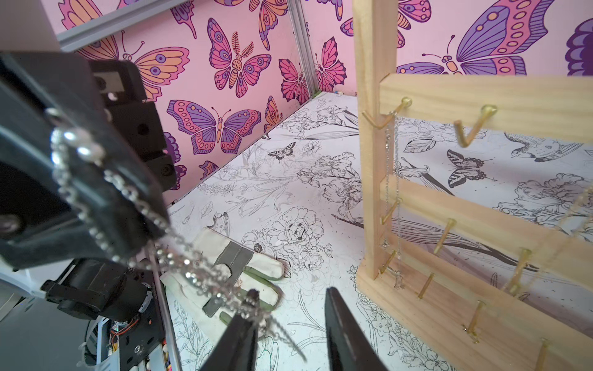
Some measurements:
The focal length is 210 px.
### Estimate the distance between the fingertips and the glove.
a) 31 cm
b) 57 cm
a

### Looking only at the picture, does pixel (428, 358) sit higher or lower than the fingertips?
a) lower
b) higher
a

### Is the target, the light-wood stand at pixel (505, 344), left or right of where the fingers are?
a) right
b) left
a

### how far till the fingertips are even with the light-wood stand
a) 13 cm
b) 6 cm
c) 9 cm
b

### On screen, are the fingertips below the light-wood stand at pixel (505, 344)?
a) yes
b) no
b

